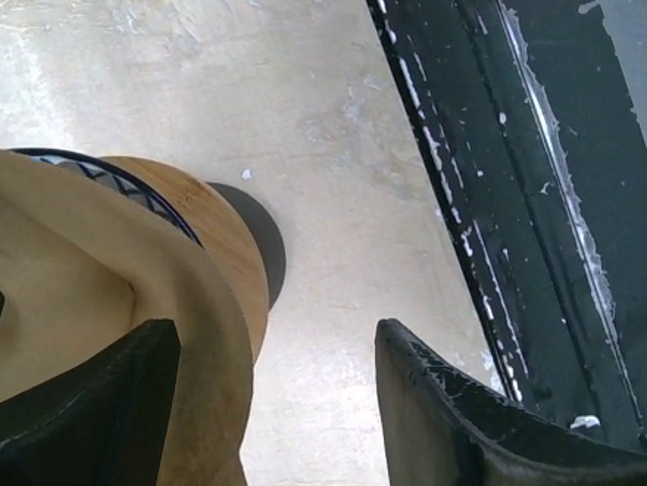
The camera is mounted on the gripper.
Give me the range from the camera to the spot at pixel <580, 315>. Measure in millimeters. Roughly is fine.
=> 328 millimeters
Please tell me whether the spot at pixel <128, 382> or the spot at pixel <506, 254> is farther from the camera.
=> the spot at pixel <506, 254>
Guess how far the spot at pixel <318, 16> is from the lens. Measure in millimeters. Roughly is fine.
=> 322 millimeters
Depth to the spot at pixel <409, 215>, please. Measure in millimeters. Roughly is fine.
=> 329 millimeters
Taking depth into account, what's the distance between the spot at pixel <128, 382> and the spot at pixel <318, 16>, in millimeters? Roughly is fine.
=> 267 millimeters
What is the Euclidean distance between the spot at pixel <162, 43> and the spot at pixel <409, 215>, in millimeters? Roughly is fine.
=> 173 millimeters
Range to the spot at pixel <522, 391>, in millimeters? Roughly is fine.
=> 333 millimeters
